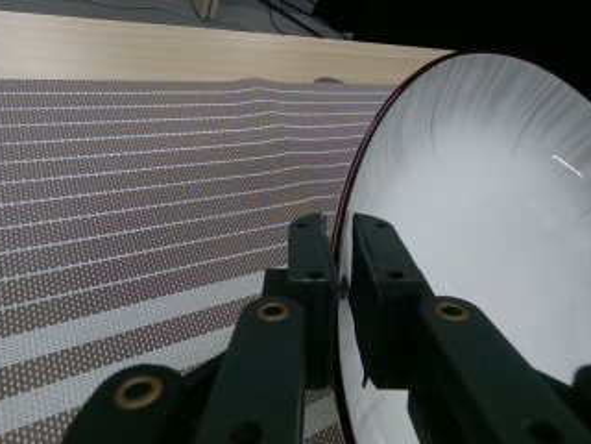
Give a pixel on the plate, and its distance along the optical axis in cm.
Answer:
(505,230), 18.1 cm

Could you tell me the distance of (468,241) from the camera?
0.572 feet

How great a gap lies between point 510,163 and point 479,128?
2.6cm

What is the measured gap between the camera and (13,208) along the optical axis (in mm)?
188

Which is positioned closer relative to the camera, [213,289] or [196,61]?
[213,289]

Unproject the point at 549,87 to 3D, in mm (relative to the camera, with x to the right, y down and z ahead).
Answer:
(108, -57, 166)

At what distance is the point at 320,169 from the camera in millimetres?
275

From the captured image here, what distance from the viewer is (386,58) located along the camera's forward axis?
414 mm

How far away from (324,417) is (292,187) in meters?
0.135

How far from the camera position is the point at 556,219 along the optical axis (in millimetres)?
186

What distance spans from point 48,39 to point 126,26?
56 millimetres

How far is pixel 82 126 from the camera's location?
229mm

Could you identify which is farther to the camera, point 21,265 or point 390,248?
point 21,265

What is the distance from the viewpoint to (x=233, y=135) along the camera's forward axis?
0.873 feet

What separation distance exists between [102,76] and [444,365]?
27.3cm

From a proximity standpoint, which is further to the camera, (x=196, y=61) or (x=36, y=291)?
(x=196, y=61)

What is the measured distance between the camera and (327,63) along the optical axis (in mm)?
364

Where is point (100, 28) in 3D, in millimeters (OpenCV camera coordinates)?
(-138, -137, 286)
